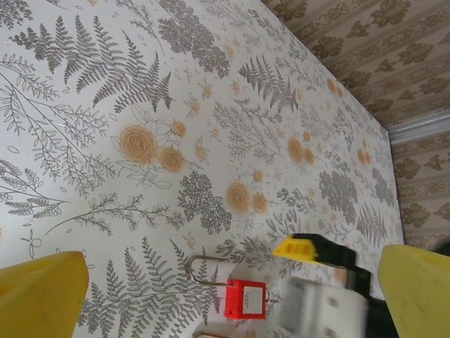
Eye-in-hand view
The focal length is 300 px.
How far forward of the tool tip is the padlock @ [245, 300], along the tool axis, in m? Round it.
Roughly 0.15m ahead of the tips.

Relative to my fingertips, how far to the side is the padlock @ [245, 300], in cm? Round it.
About 2cm right.

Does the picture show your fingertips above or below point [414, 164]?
In the picture, the fingertips are below point [414, 164].

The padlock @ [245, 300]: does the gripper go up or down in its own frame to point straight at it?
Move down.

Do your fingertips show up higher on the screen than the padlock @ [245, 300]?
Yes.

